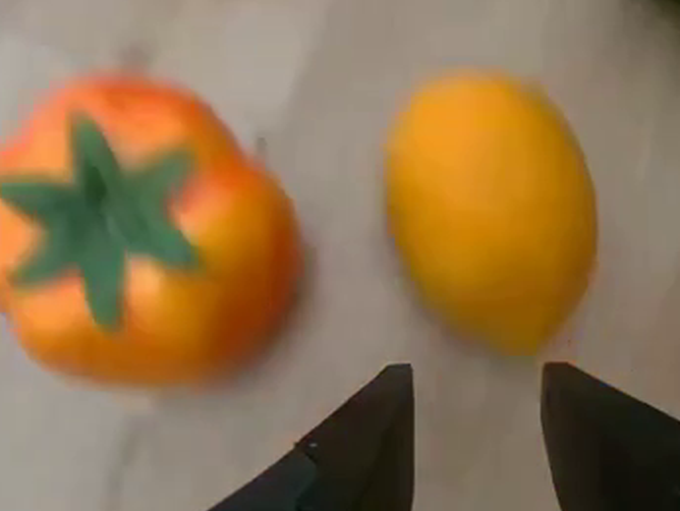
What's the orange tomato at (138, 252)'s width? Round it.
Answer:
about 7 cm
